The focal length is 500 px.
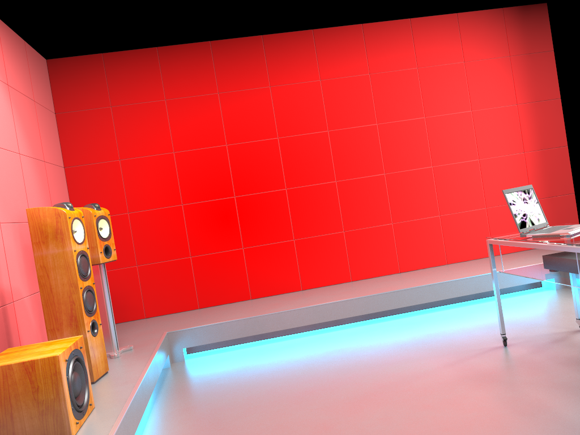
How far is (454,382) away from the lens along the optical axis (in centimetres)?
271

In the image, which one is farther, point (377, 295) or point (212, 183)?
point (212, 183)

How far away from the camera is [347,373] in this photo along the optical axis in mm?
3099

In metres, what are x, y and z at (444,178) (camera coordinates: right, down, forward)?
(1.56, -0.39, 5.07)

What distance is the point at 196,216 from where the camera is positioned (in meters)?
4.76

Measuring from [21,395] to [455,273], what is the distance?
11.7ft

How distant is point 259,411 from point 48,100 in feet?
11.1

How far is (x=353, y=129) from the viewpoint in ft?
16.2

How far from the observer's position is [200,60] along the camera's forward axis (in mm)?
4764

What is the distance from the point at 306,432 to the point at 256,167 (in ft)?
9.50

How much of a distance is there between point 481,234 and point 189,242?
115 inches

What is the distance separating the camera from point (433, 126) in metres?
5.05

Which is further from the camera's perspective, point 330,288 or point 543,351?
point 330,288

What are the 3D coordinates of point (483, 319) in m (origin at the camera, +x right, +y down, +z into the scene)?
(1.47, 0.77, 3.80)

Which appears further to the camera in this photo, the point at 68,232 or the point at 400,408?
the point at 68,232

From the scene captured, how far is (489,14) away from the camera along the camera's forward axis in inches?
202

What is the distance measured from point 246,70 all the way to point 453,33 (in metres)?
2.14

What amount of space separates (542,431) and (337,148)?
10.9ft

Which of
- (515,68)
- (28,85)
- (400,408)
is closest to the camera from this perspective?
(400,408)

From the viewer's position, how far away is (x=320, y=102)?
491cm

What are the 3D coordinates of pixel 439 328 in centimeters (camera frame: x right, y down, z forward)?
(112, 83, 375)

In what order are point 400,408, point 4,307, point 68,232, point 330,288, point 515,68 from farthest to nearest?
point 515,68 > point 330,288 > point 4,307 > point 68,232 > point 400,408

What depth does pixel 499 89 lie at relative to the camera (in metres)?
5.14
